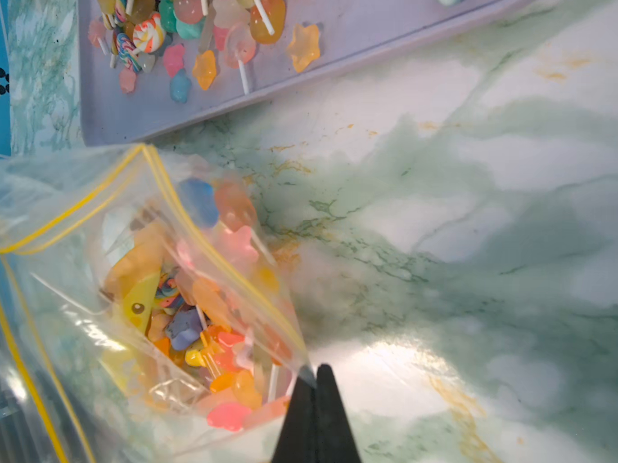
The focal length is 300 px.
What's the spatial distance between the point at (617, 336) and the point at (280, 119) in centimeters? 15.8 centimeters
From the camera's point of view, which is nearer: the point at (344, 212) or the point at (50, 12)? the point at (344, 212)
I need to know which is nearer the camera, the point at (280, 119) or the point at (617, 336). the point at (617, 336)
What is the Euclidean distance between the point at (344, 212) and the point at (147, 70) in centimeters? 20.5 centimeters
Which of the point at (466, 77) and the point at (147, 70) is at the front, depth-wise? the point at (466, 77)
